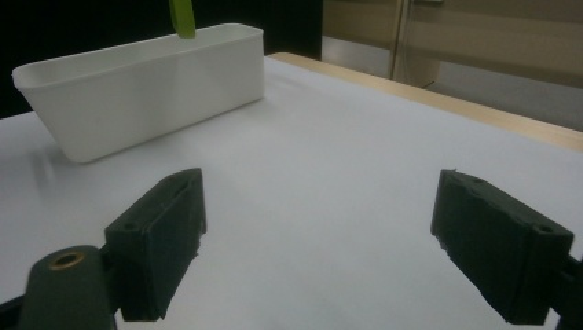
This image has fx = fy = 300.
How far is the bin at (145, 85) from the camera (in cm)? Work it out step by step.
True span ~ 26.2 cm
Edge pixels: (39, 116), (263, 70)
Span in pixels = sqrt((263 - 39)**2 + (116 - 70)**2) = 229 px
Distance = focal length * true span / span in pixels = 300 * 26.2 / 229 = 34.3 cm
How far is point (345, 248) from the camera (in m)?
0.230
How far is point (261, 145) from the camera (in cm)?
35.2
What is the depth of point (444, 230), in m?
0.094
